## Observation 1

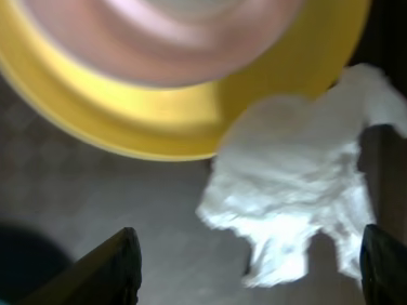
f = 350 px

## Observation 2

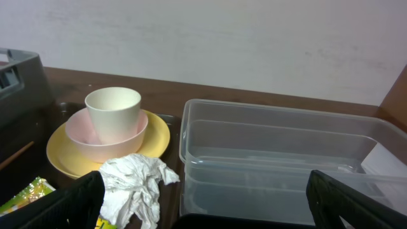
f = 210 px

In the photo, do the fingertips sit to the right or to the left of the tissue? right
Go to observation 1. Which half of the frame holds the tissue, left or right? right
